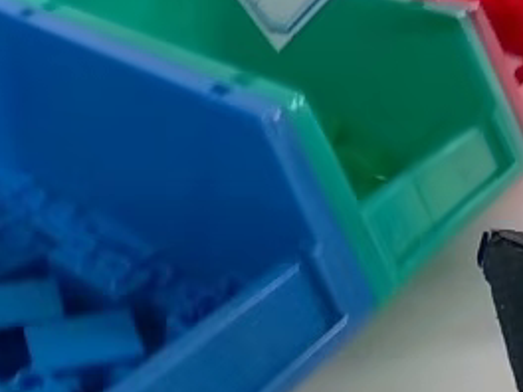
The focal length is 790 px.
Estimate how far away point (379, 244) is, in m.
0.22
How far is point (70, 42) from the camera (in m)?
0.26
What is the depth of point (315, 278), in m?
0.21
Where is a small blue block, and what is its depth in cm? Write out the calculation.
Position in the image: (94, 339)
Endpoints: (30, 351), (137, 333)
Size in pixels = √((137 - 30)² + (351 - 333)²) = 109 px
Actual size ≈ 3.1 cm
Distance = focal length × actual size / size in pixels = 790 × 3.1 / 109 = 22.5 cm
